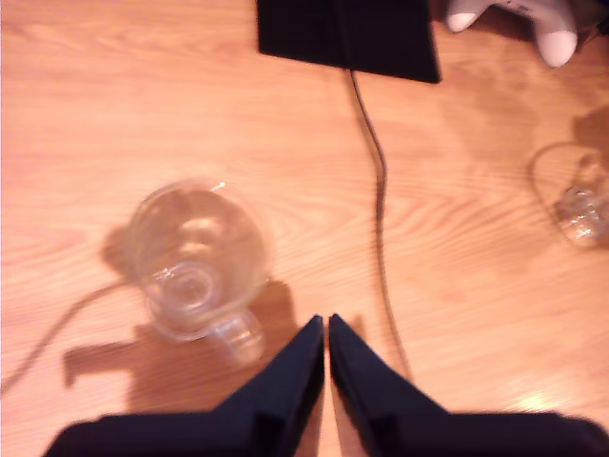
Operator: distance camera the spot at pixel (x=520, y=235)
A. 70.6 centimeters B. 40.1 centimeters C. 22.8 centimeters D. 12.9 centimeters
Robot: B. 40.1 centimeters
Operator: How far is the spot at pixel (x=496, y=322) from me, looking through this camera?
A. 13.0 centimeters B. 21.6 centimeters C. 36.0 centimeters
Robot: C. 36.0 centimeters
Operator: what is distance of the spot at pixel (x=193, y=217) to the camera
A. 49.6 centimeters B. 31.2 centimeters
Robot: B. 31.2 centimeters
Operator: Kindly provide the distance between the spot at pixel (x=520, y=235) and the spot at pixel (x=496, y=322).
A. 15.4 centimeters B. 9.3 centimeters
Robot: B. 9.3 centimeters
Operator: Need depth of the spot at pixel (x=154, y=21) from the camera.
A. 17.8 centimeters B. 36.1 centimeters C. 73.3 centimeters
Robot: B. 36.1 centimeters
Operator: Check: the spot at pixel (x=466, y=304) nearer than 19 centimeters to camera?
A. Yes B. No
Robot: B. No
